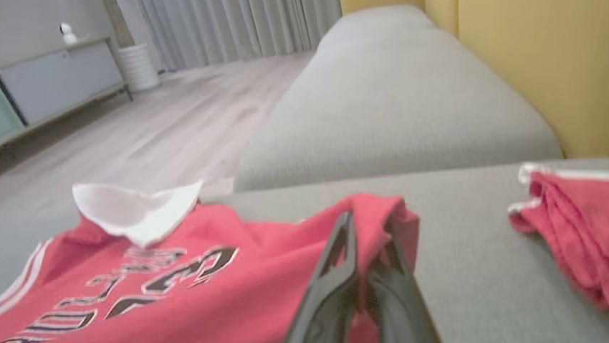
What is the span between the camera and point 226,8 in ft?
11.87

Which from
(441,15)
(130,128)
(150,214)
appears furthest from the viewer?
(130,128)

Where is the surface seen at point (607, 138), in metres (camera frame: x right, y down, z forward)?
(0.437, -0.051, 0.448)

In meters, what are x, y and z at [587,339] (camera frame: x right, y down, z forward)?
(0.165, 0.098, 0.176)

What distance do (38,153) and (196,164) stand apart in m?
1.28

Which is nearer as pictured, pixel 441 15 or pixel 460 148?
pixel 460 148

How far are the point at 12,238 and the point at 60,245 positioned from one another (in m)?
0.18

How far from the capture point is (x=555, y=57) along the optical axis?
0.56 metres

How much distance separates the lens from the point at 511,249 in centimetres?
25.1

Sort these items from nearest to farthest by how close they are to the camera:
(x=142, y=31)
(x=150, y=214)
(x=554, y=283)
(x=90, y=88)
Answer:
(x=554, y=283)
(x=150, y=214)
(x=90, y=88)
(x=142, y=31)

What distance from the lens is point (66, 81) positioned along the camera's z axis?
8.098ft

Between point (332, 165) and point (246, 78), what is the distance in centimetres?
254.5

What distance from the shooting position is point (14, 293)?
1.080 feet

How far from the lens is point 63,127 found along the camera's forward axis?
2744mm

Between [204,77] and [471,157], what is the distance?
3155 mm

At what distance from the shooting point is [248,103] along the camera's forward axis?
227.4 cm

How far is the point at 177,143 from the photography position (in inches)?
74.51

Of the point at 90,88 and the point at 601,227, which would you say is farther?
the point at 90,88

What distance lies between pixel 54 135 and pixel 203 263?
108.96 inches

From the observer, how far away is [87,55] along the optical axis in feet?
8.68

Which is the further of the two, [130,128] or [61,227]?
[130,128]

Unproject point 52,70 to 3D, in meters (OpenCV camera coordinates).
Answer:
(-1.511, -0.604, 2.377)

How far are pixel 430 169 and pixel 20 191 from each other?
1942 mm
